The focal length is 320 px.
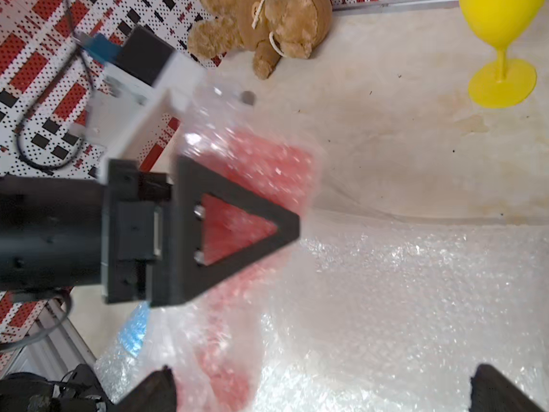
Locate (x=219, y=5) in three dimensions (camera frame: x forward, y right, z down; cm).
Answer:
(68.5, -10.5, -38.1)

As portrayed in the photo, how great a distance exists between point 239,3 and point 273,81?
157 millimetres

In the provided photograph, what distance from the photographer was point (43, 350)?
641 millimetres

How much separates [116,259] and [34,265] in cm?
4.7

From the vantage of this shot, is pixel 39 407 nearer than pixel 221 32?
Yes

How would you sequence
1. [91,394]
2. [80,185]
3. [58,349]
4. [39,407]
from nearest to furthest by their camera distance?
[80,185] < [39,407] < [91,394] < [58,349]

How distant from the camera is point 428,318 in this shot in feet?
0.982

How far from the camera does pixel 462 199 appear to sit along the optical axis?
33.9 cm

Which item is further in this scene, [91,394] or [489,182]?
[91,394]

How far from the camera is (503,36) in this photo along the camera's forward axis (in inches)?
11.74

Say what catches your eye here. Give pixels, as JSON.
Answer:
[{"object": "red wine glass", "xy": [254, 162]}]

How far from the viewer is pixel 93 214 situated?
7.04 inches

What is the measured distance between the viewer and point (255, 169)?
192mm

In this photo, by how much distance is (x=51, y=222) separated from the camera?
0.173 meters

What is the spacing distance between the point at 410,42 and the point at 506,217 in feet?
1.025

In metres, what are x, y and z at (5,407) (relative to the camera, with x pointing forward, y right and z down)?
(0.390, -0.288, 0.206)

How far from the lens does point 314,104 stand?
54.3 centimetres

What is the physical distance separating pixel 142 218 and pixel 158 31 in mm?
697
